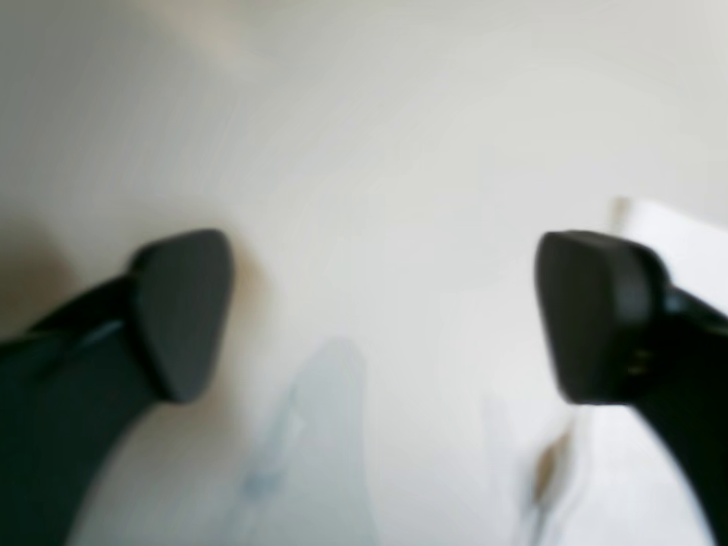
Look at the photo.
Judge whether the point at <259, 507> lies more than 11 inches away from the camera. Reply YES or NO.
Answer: NO.
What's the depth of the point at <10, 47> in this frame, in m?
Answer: 0.271 meters.
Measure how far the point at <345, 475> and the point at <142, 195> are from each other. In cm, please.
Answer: 18.8 centimeters.
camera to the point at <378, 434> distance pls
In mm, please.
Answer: 207 millimeters.
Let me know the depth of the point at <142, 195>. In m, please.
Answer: 0.242 meters.
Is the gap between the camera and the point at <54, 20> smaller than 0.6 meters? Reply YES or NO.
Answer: YES.
